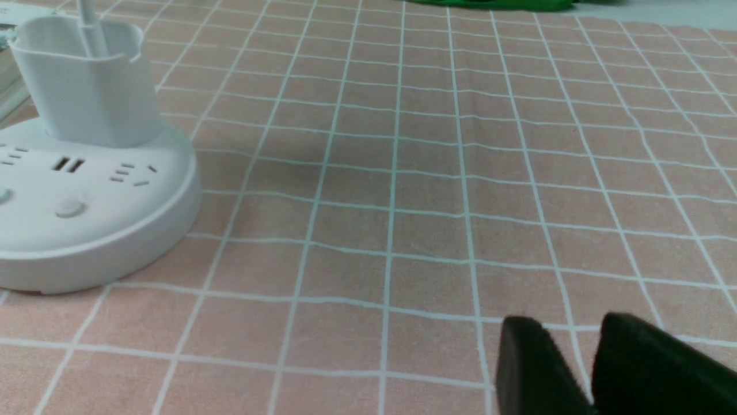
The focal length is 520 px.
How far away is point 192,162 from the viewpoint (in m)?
0.306

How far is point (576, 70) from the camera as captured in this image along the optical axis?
0.491 m

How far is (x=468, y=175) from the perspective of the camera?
0.361 metres

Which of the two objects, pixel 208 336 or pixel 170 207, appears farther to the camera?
pixel 170 207

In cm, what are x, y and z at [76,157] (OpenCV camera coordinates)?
(-17.0, -3.4, 29.6)

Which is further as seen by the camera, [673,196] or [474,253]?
[673,196]

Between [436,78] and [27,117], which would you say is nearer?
[27,117]

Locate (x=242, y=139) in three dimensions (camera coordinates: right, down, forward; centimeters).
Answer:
(-9.7, -5.5, 37.1)

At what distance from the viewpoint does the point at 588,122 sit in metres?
0.424

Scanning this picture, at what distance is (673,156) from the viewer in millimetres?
398

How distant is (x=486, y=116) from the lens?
1.377ft

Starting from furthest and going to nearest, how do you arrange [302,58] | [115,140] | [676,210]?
[302,58], [676,210], [115,140]

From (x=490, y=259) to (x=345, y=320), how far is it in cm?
9.5

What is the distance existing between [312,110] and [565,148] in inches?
7.66

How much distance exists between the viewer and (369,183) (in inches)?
13.62

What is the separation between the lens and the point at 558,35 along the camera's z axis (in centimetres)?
54.8

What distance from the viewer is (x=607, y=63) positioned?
0.507 m

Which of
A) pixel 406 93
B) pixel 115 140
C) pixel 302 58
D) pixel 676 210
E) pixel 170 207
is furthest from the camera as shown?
pixel 302 58

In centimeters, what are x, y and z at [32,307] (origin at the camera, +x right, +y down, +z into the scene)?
(-16.9, 4.4, 25.6)

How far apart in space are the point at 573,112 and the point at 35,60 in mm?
377

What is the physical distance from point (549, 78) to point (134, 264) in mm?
379

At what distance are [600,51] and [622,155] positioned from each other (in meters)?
0.183

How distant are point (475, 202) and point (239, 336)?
0.172 meters
